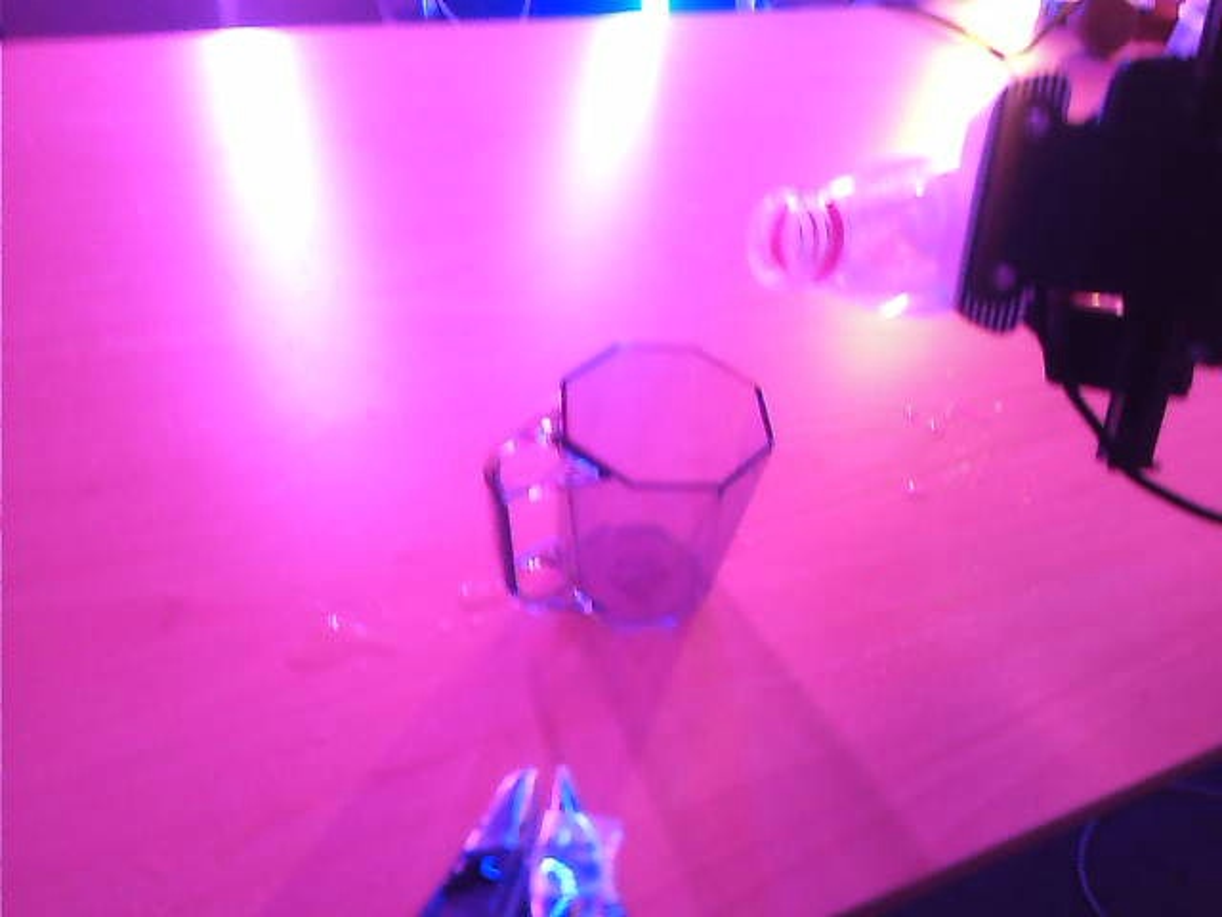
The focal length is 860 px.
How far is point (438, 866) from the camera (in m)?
0.297
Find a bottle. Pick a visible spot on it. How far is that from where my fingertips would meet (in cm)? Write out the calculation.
Where the fingertips would meet: pixel (542, 808), depth ≈ 9.5 cm
Bottle: pixel (875, 237), depth ≈ 30.2 cm
Ahead = object depth − fingertip depth = 30.2 − 9.5 = 20.7 cm
Right of the fingertips ≈ 9.5 cm
Down from the fingertips ≈ -11.5 cm
Distance = √(ahead² + right² + down²) = √(20.7² + 9.5² + (-11.5)²) = 25.5 cm
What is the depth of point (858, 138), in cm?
72.9
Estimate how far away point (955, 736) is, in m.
0.353
